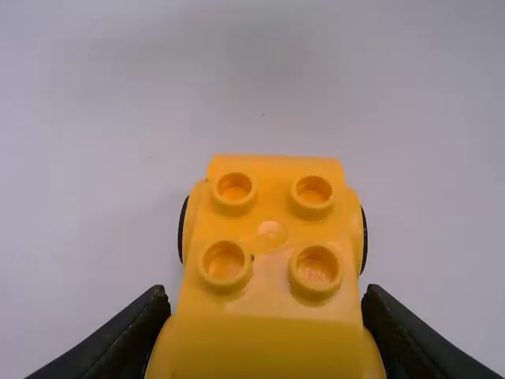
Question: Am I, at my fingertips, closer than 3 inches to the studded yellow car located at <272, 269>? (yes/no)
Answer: yes

